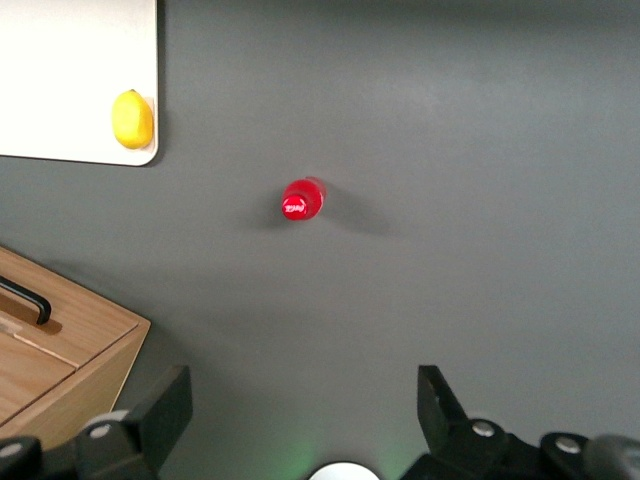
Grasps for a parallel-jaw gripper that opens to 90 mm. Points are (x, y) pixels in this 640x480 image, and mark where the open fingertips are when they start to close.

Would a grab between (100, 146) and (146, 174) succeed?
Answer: No

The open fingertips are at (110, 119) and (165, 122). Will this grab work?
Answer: Yes

